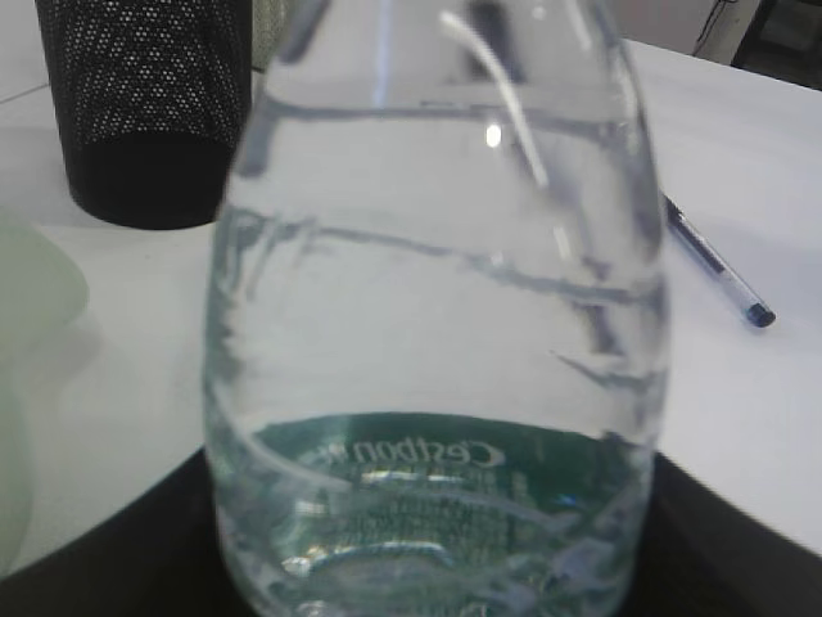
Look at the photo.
Measured from the camera, what are the coordinates of the bottle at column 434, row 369 along x right, y down, z forward? Please use inches.

(0.3, 1.2, 9.0)

